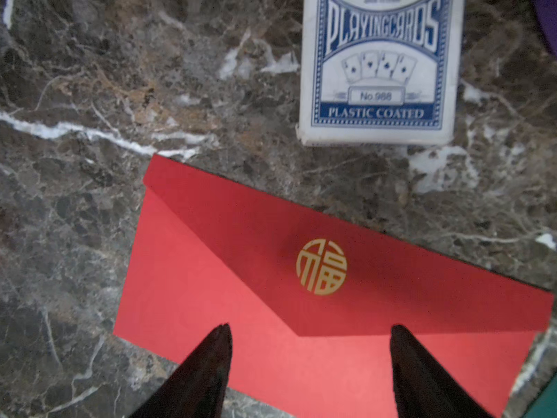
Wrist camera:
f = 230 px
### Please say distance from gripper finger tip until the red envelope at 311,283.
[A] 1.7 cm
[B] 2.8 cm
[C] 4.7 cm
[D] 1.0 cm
[B]

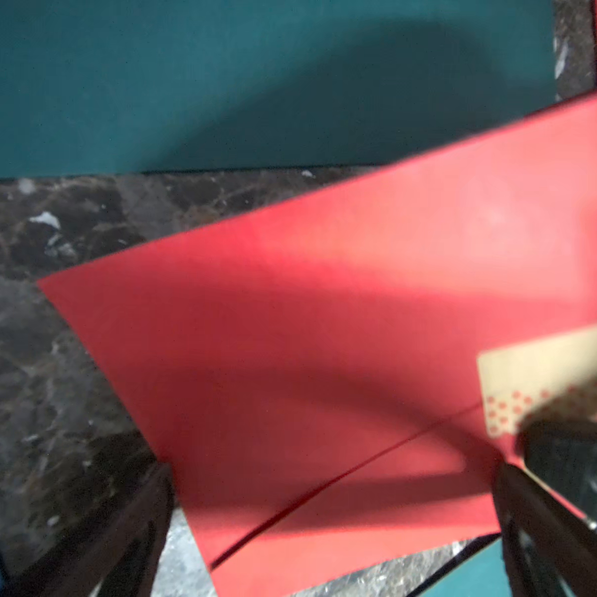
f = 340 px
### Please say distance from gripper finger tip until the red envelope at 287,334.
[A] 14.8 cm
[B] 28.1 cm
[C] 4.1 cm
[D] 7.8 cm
[C]

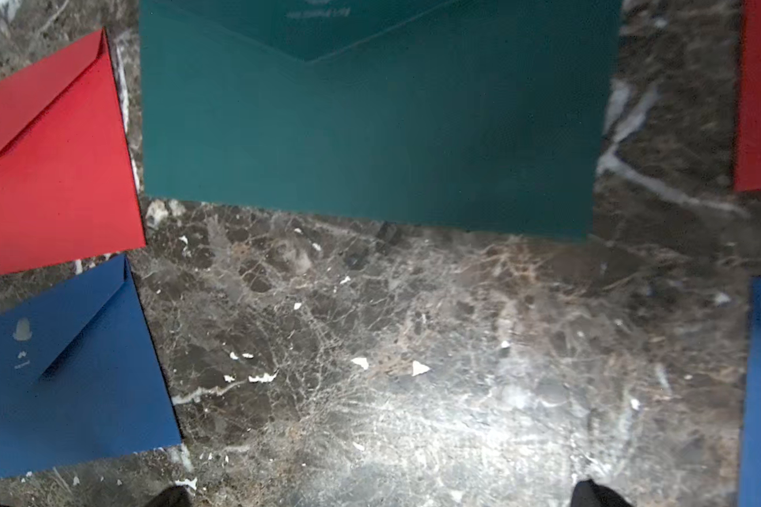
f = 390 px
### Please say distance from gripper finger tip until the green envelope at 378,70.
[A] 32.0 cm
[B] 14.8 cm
[B]

